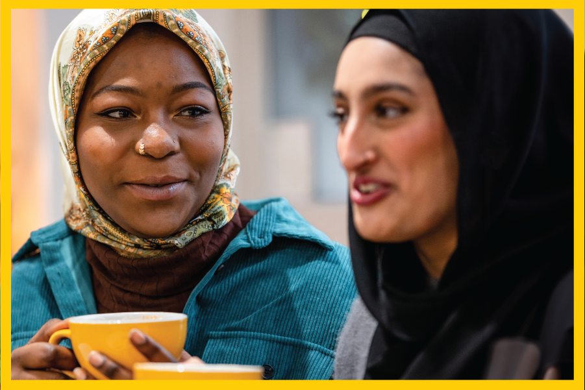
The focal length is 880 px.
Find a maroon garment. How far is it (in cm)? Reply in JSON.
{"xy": [157, 272], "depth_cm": 93.3}
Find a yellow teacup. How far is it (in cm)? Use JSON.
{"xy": [119, 336], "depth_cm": 68.0}
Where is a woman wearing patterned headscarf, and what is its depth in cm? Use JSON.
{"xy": [167, 211], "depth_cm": 86.0}
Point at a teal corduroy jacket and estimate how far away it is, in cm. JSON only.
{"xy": [227, 305], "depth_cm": 89.9}
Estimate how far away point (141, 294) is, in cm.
93.6
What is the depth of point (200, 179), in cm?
89.4
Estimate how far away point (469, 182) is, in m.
0.632
